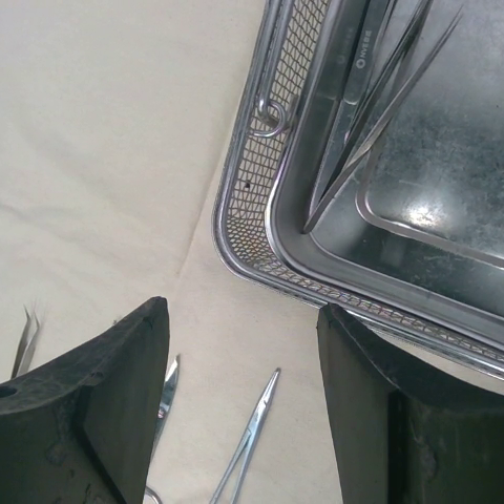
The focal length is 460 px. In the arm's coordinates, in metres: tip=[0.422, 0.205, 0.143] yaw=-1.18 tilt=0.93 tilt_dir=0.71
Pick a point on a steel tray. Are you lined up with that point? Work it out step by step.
Steel tray: at (242, 222)
Going straight down, the gripper lands at: (294, 297)
Gap right in the image: about -0.027 m
Gap up in the image: about 0.035 m
Image right, in the arm's axes = (cos(yaw), sin(yaw)) = (cos(-1.18), sin(-1.18)) = (0.381, -0.925)
Image up, in the arm's axes = (-sin(yaw), cos(yaw)) = (0.925, 0.381)
Move = gap right * image right + gap up * image up = -0.027 * (0.381, -0.925) + 0.035 * (0.925, 0.381) = (0.022, 0.038) m
Goal = tip + move = (0.422, 0.205) + (0.022, 0.038) = (0.444, 0.243) m
Distance to move = sqrt(0.022^2 + 0.038^2) = 0.044 m
Lined up (within 0.02 m)? 0.044 >= 0.02, so no
